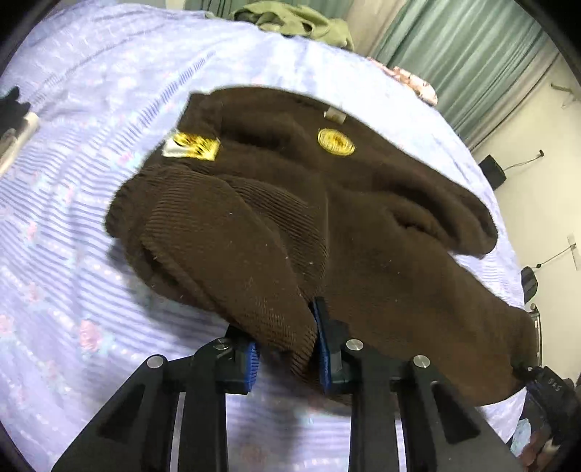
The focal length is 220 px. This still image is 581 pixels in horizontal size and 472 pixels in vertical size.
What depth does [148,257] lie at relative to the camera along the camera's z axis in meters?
0.10

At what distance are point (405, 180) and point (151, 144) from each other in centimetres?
25.8

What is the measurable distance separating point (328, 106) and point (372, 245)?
0.591 feet

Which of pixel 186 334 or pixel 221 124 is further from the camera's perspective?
pixel 221 124

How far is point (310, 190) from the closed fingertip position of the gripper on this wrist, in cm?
7.5

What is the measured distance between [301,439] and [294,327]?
105 millimetres

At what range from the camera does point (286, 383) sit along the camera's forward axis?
128 mm

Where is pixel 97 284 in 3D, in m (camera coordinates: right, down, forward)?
(-0.139, 0.027, 0.118)

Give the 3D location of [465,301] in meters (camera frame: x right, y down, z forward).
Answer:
(0.181, 0.056, 0.171)

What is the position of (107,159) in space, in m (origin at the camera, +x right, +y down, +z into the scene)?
(-0.177, -0.086, 0.155)

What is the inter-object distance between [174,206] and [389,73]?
126.1cm

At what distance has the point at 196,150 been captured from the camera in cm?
14.0

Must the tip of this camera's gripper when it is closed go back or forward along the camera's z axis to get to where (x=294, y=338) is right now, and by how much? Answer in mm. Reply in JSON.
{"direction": "back", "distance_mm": 47}

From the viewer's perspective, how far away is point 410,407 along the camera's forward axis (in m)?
0.05

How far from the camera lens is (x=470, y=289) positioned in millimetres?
182

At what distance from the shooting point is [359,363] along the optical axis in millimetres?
66

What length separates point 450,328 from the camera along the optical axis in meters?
0.16

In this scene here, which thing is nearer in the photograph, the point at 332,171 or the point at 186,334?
the point at 186,334

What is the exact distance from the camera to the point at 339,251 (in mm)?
154

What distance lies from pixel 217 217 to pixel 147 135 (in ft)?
0.56

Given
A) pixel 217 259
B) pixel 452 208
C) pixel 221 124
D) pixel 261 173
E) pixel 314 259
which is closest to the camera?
pixel 217 259

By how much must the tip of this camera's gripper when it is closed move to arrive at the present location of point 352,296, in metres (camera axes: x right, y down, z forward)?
(0.044, -0.001, 0.015)

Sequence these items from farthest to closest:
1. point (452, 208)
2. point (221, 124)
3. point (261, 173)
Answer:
point (452, 208) → point (221, 124) → point (261, 173)

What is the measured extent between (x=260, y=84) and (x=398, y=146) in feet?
0.79

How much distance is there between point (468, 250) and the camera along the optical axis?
249mm

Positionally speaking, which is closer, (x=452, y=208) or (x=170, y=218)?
(x=170, y=218)

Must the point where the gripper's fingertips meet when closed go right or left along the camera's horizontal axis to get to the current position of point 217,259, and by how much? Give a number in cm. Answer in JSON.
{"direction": "left", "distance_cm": 2.8}
